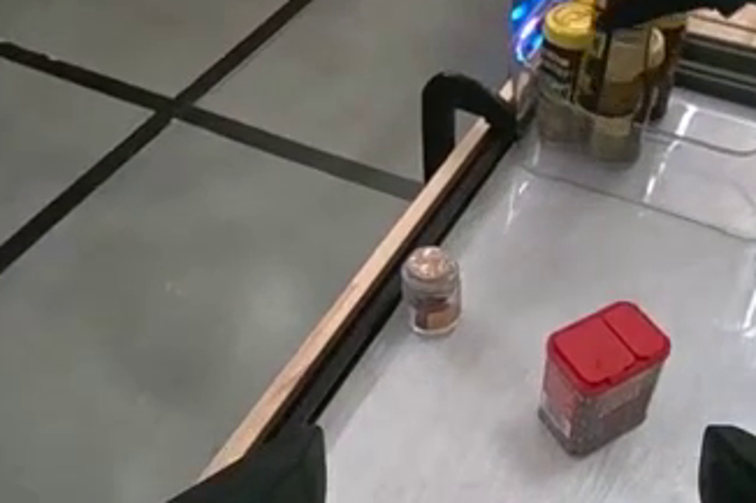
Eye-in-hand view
- The small jar at (430,270) — how wide is it in reality? In metres, please.
- About 0.040 m.
- Work out how long the small jar at (430,270) is. In metres, please.
- About 0.066 m.
- Judging from the image, how far is the yellow lid at (569,22) from the small jar at (430,270)? In metres, please.
- About 0.247 m.
